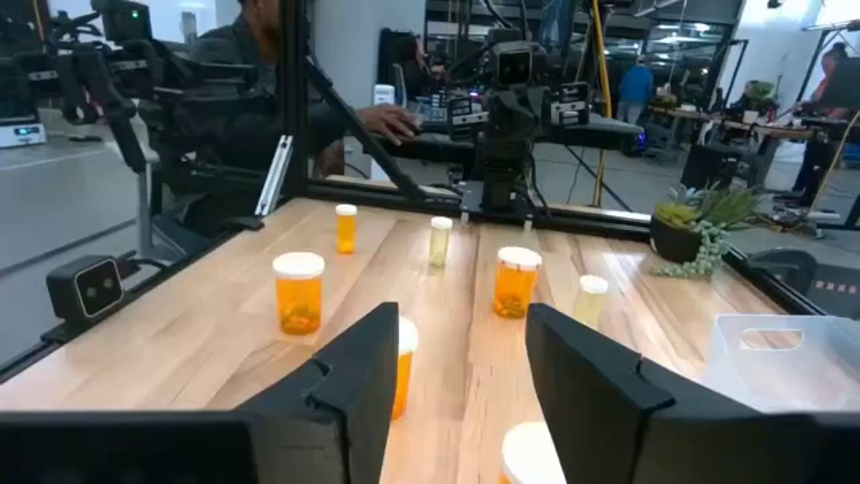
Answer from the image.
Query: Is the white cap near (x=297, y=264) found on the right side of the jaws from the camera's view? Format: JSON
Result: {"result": false}
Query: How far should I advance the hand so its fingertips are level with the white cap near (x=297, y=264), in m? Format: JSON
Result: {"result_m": 0.259}
